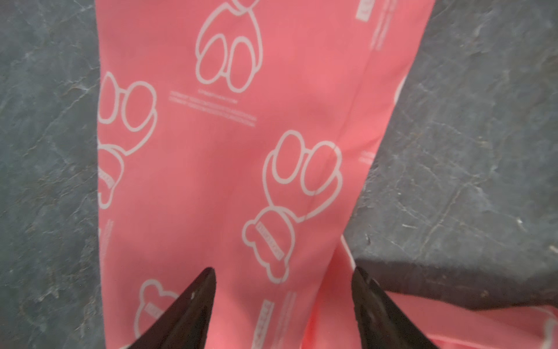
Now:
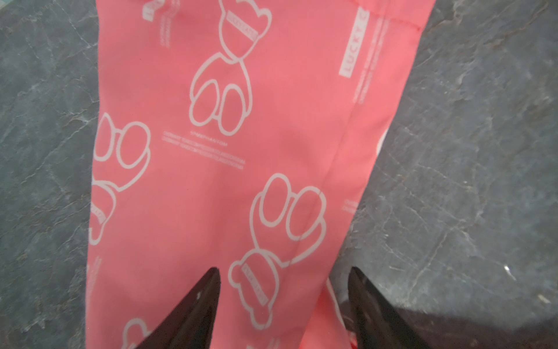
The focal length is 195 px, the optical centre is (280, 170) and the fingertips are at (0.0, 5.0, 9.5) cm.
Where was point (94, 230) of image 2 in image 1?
[103, 195]
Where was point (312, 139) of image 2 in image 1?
[326, 94]
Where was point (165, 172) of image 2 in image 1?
[173, 133]
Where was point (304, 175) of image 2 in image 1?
[318, 130]
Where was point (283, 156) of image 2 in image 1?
[296, 112]
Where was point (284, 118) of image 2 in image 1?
[296, 73]
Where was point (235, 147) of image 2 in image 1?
[245, 104]
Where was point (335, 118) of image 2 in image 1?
[351, 67]
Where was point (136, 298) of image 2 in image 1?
[150, 258]
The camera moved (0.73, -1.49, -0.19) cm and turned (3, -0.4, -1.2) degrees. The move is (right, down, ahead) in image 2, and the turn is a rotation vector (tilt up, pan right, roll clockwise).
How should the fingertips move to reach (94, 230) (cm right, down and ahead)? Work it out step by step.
Same point in image 1: (103, 195)
Lens distortion: small
With the camera's turn undone = (103, 195) rotated by (-3, 0.4, 1.2) degrees = (104, 202)
Shift in y = 202 - 230 = -28 px
Pixels from centre = 202 - 170 = 32 px
Depth = (focal length * move down - pixels from centre * move ahead) / shift = (195 * (-1.49) - 32 * (-0.19)) / (-28) = (-290.55 - (-6.08)) / (-28) = -284.47 / (-28) = 10.2 cm
Right of the camera = (x - centre x) * depth / focal length = (94 - 280) * 10.2 / 195 = -9.7 cm
Down from the camera = (y - centre y) * depth / focal length = (230 - 170) * 10.2 / 195 = 3.1 cm
From the fingertips = (right, down, depth) - fingertips = (-9.7, 3.1, 10.2) - (0.0, 5.0, 9.5) = (-9.7, -1.9, 0.7) cm
Between the fingers? no
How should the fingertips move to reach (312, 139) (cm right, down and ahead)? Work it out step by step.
Same point in image 1: (326, 94)
Lens distortion: small, but non-square pixels can throw off triangulation
Depth by eye ~ 10.2 cm
Right of the camera = (x - centre x) * depth / focal length = (312 - 280) * 10.2 / 195 = 1.7 cm
Down from the camera = (y - centre y) * depth / focal length = (139 - 170) * 10.2 / 195 = -1.6 cm
From the fingertips = (right, down, depth) - fingertips = (1.7, -1.6, 10.2) - (0.0, 5.0, 9.5) = (1.7, -6.6, 0.7) cm
Between the fingers? no
